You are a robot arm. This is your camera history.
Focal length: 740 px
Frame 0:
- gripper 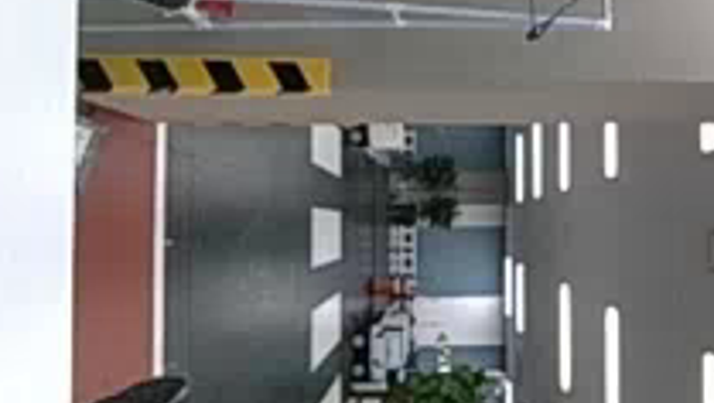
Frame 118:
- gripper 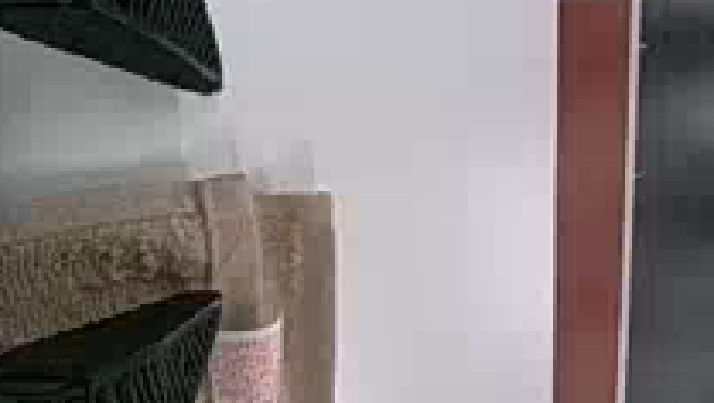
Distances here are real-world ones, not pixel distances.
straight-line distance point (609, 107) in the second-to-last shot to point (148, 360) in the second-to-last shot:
2.05 meters
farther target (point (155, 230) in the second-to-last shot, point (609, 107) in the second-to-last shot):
point (155, 230) in the second-to-last shot
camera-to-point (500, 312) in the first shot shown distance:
9.91 meters
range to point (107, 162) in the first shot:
2.76 meters
